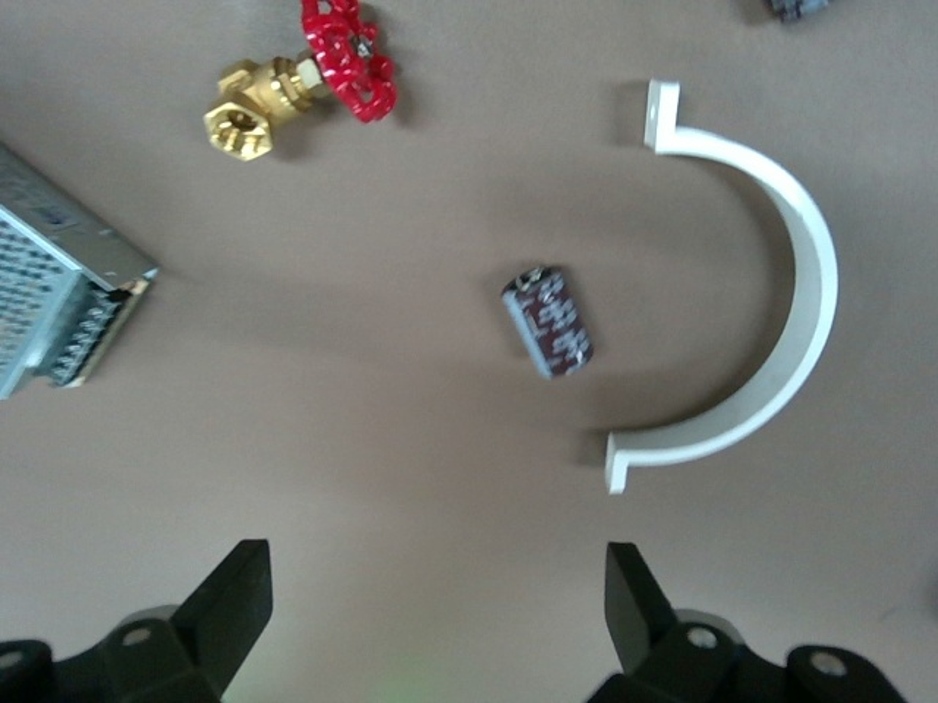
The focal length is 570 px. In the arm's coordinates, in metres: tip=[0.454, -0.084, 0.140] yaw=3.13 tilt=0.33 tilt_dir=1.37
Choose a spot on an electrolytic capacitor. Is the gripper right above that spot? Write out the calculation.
Electrolytic capacitor: at (538, 300)
Going straight down, the gripper lands at: (471, 359)
Offset right in the image ≈ 0.033 m
Offset up in the image ≈ 0.043 m
Image right, in the arm's axes = (cos(yaw), sin(yaw)) = (cos(3.13), sin(3.13)) = (-1.000, 0.012)
Image up, in the arm's axes = (-sin(yaw), cos(yaw)) = (-0.012, -1.000)
Move = offset right × image right + offset up × image up = 0.033 × (-1.000, 0.012) + 0.043 × (-0.012, -1.000) = (-0.034, -0.043) m
New position = tip + move = (0.454, -0.084) + (-0.034, -0.043) = (0.420, -0.127) m
Distance to move = √((-0.034)² + (-0.043)²) = 0.055 m
Lined up (within 0.02 m)? 0.055 ≥ 0.02, so no
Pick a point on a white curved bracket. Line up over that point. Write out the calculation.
White curved bracket: at (718, 428)
Going straight down, the gripper lands at: (471, 359)
Offset right in the image ≈ 0.128 m
Offset up in the image ≈ -0.029 m
Image right, in the arm's axes = (cos(yaw), sin(yaw)) = (cos(3.13), sin(3.13)) = (-1.000, 0.012)
Image up, in the arm's axes = (-sin(yaw), cos(yaw)) = (-0.012, -1.000)
Move = offset right × image right + offset up × image up = 0.128 × (-1.000, 0.012) + (-0.029) × (-0.012, -1.000) = (-0.128, 0.031) m
New position = tip + move = (0.454, -0.084) + (-0.128, 0.031) = (0.326, -0.053) m
Distance to move = √((-0.128)² + 0.031²) = 0.132 m
Already lined up (within 0.02 m)? 0.132 ≥ 0.02, so no
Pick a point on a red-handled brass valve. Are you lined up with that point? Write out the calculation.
Red-handled brass valve: at (261, 95)
Going straight down, the gripper lands at: (471, 359)
Offset right in the image ≈ -0.079 m
Offset up in the image ≈ 0.131 m
Image right, in the arm's axes = (cos(yaw), sin(yaw)) = (cos(3.13), sin(3.13)) = (-1.000, 0.012)
Image up, in the arm's axes = (-sin(yaw), cos(yaw)) = (-0.012, -1.000)
Move = offset right × image right + offset up × image up = -0.079 × (-1.000, 0.012) + 0.131 × (-0.012, -1.000) = (0.077, -0.132) m
New position = tip + move = (0.454, -0.084) + (0.077, -0.132) = (0.531, -0.216) m
Distance to move = √(0.077² + (-0.132)²) = 0.153 m
Lined up (within 0.02 m)? 0.153 ≥ 0.02, so no
